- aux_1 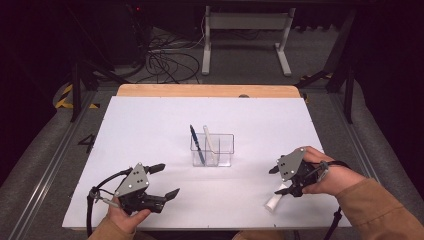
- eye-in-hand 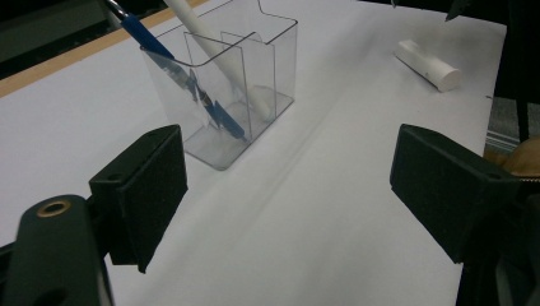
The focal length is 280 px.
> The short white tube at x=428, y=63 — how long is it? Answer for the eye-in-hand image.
9.0 cm.
